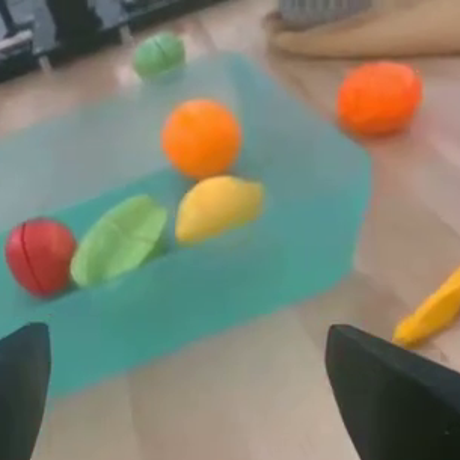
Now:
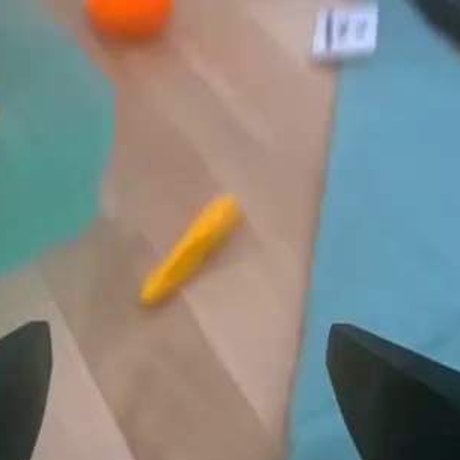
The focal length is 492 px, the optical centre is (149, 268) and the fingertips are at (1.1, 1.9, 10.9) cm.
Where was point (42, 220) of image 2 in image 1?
[306, 268]
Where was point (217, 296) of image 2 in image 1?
out of view
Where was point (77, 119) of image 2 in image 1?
[334, 193]
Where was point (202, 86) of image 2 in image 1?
[453, 168]
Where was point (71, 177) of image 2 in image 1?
[332, 230]
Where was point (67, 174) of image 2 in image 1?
[329, 227]
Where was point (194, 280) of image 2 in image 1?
[448, 330]
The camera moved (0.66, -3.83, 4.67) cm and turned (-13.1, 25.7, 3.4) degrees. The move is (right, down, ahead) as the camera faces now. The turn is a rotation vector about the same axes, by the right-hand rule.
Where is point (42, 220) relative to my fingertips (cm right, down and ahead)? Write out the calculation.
Match in image 1: (306, 268)
Lens distortion: small
With the camera's turn undone = (306, 268) rotated by (13.1, -25.7, -3.4) degrees = (76, 151)
Parallax in y = 151 - 220 = -69 px
Pixels from centre = 151 - 268 = -117 px
Depth = (focal length × move down - pixels from centre × move ahead) / parallax = (492 × (-3.83) - (-117) × 4.67) / (-69) = (-1884.36 - (-546.39)) / (-69) = -1337.97 / (-69) = 19.4 cm
Right of the camera = (x - centre x) × depth / focal length = (42 - 149) × 19.4 / 492 = -4.2 cm
Down from the camera = (y - centre y) × depth / focal length = (220 - 268) × 19.4 / 492 = -1.9 cm
Offset = (right, down, depth) - fingertips = (-4.2, -1.9, 19.4) - (1.1, 1.9, 10.9) = (-5.3, -3.8, 8.5) cm
Is that point where the fingertips would close? no
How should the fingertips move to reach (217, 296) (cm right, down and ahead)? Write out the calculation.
Match in image 1: out of view, so can't triangulate
Estimated depth ≈ 20.9 cm
Right of the camera = (x - centre x) × depth / focal length = (217 - 149) × 20.9 / 492 = 2.9 cm
Down from the camera = (y - centre y) × depth / focal length = (296 - 268) × 20.9 / 492 = 1.2 cm
Offset = (right, down, depth) - fingertips = (2.9, 1.2, 20.9) - (1.1, 1.9, 10.9) = (1.8, -0.7, 10.0) cm
Is that point where the fingertips would close? no
